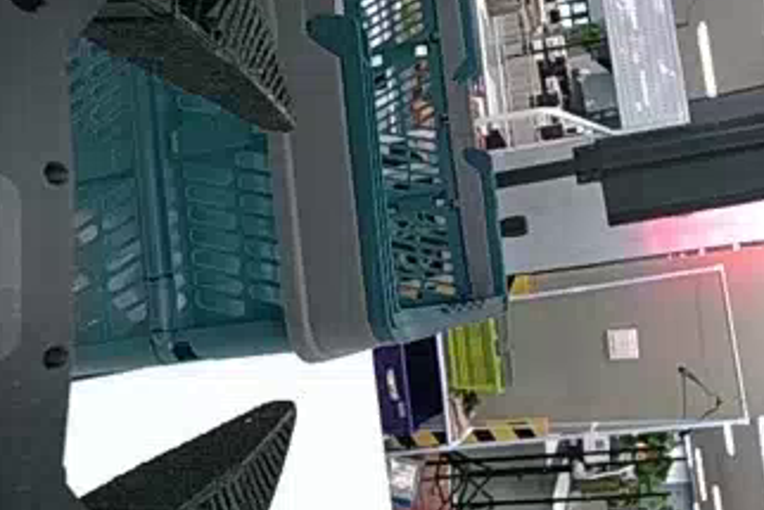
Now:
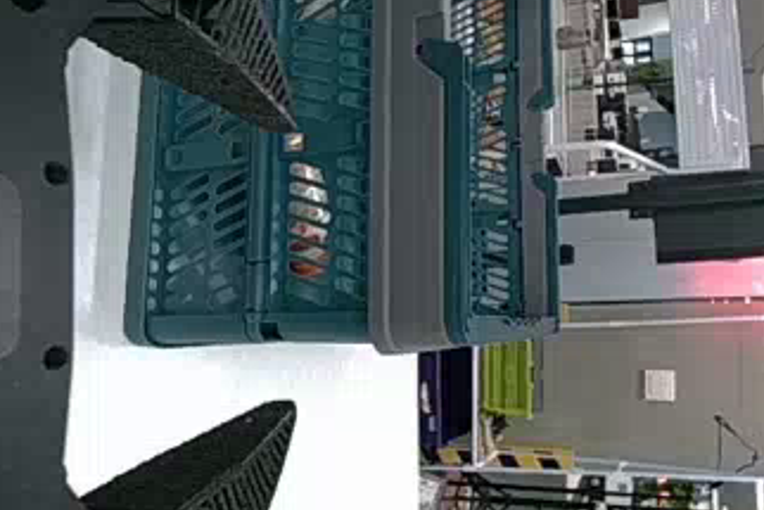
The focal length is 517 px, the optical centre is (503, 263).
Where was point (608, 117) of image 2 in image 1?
[551, 82]
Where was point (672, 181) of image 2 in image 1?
[615, 142]
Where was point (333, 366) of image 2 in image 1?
[278, 371]
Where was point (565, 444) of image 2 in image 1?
[538, 412]
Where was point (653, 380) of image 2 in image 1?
[616, 340]
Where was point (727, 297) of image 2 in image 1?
[683, 251]
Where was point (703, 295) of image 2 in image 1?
[659, 251]
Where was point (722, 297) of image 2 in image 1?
[678, 251]
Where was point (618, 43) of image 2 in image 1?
[554, 6]
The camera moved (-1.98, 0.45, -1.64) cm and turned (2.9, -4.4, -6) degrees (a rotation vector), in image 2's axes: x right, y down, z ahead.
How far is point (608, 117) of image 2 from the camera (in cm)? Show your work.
Match in image 1: (551, 82)
Lens distortion: small
Corrected for the turn = (551, 82) rotated by (-2.9, 4.4, 6) degrees = (608, 117)
Shift in x = 608 - 608 = 0 px, too small to triangulate
Depth by eye ≈ 881.1 cm
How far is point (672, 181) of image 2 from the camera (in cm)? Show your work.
Match in image 1: (615, 142)
Lens distortion: small
Corrected for the turn = (615, 142) rotated by (-2.9, 4.4, 6) degrees = (667, 182)
Shift in x = 667 - 672 = -5 px, too small to triangulate
Depth by eye ≈ 150.1 cm
